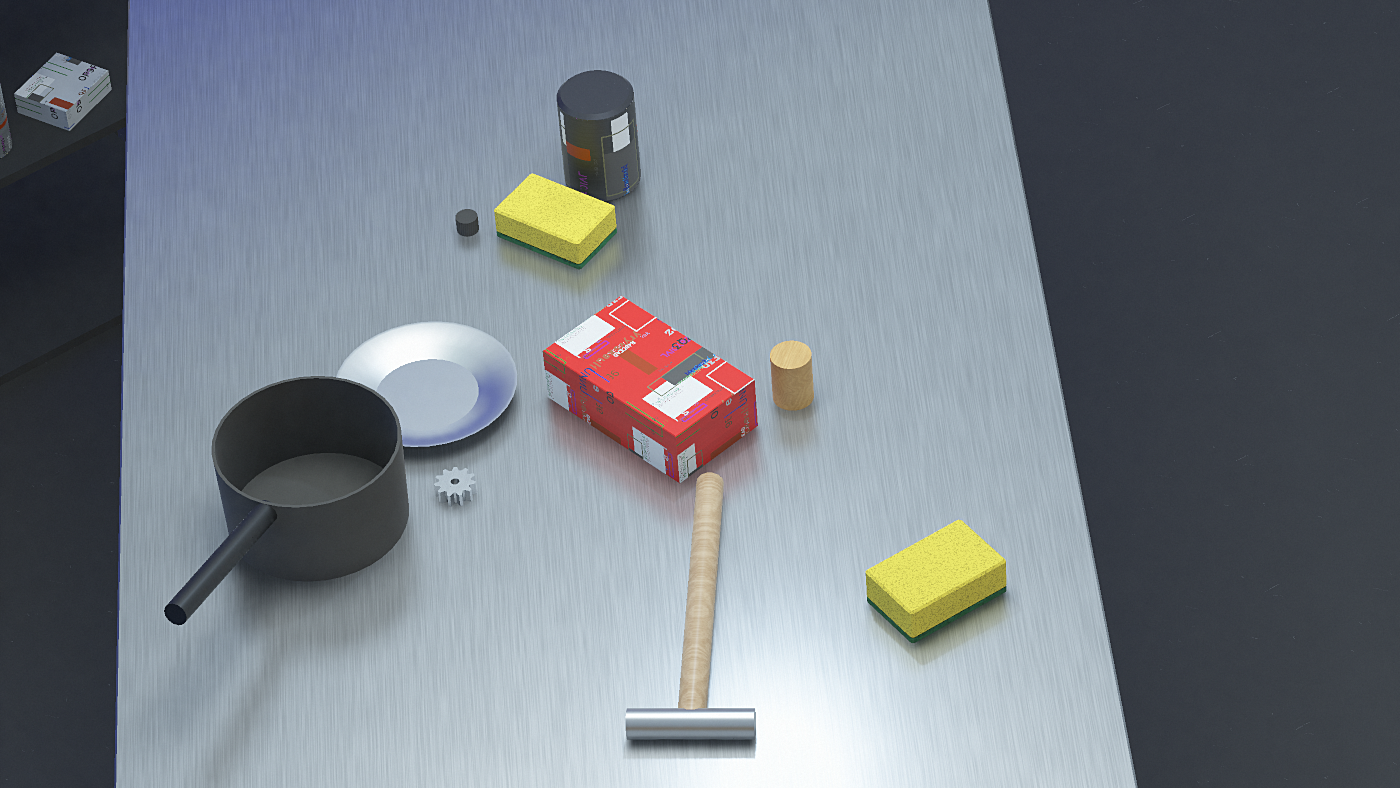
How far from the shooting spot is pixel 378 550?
14.434 ft

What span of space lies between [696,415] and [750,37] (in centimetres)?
61.6

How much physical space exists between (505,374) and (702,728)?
1.631 ft

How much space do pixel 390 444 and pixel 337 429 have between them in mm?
64

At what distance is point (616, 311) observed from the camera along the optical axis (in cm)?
454.2

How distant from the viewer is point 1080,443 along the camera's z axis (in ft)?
19.005

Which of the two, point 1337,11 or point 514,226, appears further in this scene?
point 1337,11

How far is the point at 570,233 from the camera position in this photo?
15.301 ft

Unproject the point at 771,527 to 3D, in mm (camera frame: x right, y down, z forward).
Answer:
(64, 119, 4407)

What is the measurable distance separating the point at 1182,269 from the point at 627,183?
1.428 meters

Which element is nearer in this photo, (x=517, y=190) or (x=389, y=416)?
(x=389, y=416)

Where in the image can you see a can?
[599, 134]

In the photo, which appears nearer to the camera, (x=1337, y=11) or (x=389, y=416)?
(x=389, y=416)

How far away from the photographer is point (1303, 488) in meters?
5.715

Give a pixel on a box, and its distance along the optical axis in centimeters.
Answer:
[650, 388], 446.3 centimeters

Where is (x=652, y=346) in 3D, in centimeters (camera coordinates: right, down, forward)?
(-4.3, -4.3, 450.4)

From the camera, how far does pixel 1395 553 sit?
18.467 ft

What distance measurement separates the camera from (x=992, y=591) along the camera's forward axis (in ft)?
14.163

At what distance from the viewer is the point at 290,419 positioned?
176.21 inches
